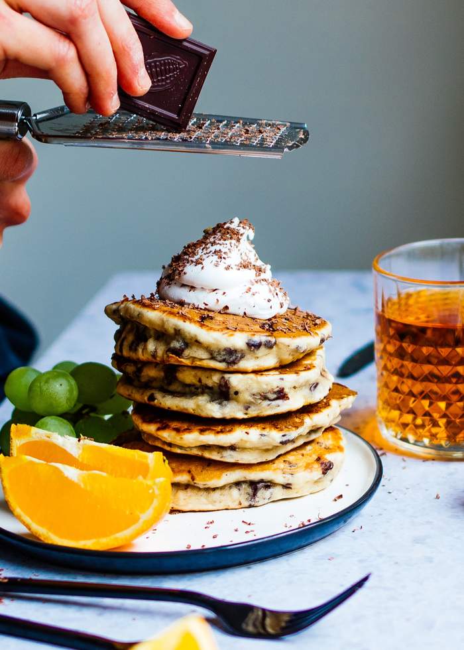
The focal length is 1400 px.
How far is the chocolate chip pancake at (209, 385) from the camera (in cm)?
58.6
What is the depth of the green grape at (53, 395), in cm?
63.6
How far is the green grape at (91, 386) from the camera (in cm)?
65.9
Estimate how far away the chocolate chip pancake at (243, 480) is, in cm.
58.9
